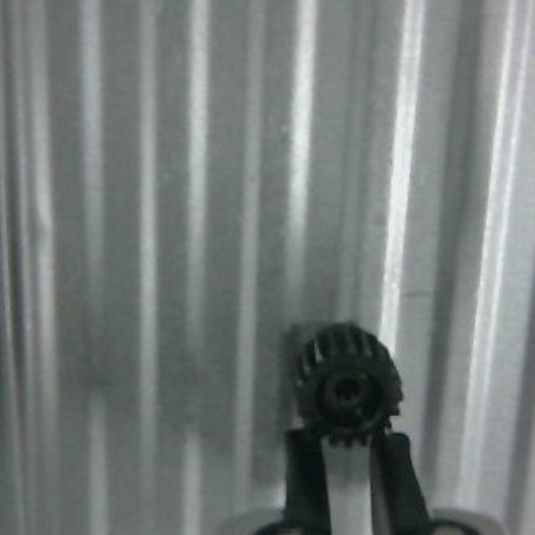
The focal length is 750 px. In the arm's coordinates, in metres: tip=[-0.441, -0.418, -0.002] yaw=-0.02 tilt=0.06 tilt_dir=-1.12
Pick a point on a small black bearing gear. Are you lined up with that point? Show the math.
Small black bearing gear: pixel (345, 374)
Spot straight below the gripper: (344, 476)
Error right in the picture ≈ -0.001 m
Error up in the picture ≈ 0.027 m
Picture right, in the arm's axes = (cos(yaw), sin(yaw)) = (cos(-0.02), sin(-0.02)) = (1.000, -0.020)
Picture up, in the arm's axes = (-sin(yaw), cos(yaw)) = (0.020, 1.000)
Move = error right * picture right + error up * picture up = -0.001 * (1.000, -0.020) + 0.027 * (0.020, 1.000) = (0.000, 0.027) m
Target = tip + move = (-0.441, -0.418) + (0.000, 0.027) = (-0.441, -0.391) m
Distance to move = sqrt(0.000^2 + 0.027^2) = 0.027 m
Lined up (within 0.02 m)? 0.027 >= 0.02, so no
